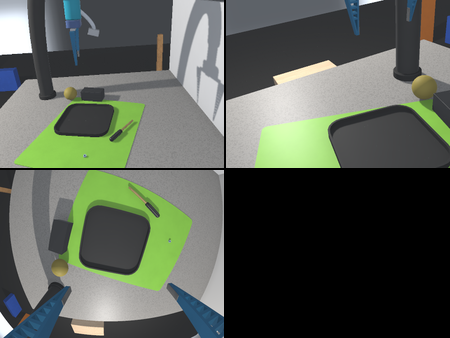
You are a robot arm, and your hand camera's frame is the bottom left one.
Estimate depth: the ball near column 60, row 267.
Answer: The camera sees the ball near column 60, row 267 at a depth of 314 mm.
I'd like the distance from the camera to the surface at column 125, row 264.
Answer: The camera is separated from the surface at column 125, row 264 by 380 mm.
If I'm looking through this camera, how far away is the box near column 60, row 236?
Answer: From the look of it, the box near column 60, row 236 is 293 mm from the camera.
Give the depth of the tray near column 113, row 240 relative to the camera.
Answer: The tray near column 113, row 240 has a depth from the camera of 352 mm.
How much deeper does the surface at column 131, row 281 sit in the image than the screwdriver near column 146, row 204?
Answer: From the viewpoint, the surface at column 131, row 281 is farther than the screwdriver near column 146, row 204 by approximately 102 mm.
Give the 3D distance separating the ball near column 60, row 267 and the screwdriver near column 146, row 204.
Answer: Going straight from the ball near column 60, row 267 to the screwdriver near column 146, row 204 covers 367 mm.
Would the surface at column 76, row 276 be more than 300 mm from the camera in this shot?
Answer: Yes
